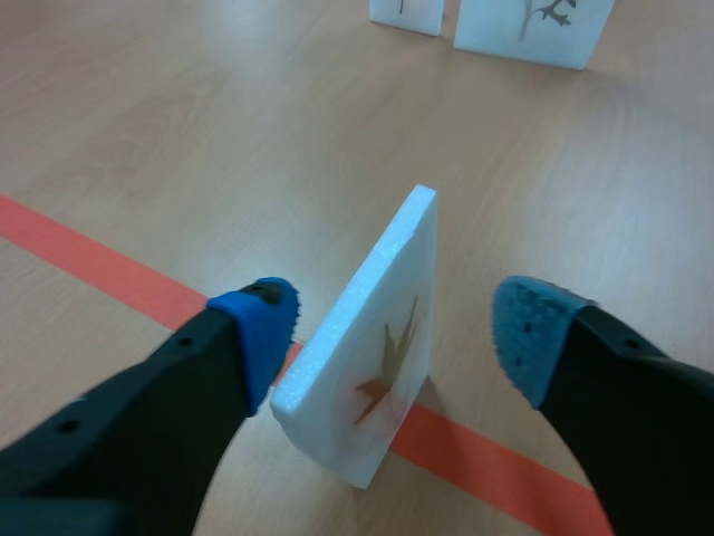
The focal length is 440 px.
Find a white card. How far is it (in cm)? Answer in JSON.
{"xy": [556, 32], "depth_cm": 28.0}
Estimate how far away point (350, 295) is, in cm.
8.9
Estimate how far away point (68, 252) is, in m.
0.203
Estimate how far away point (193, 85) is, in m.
0.274
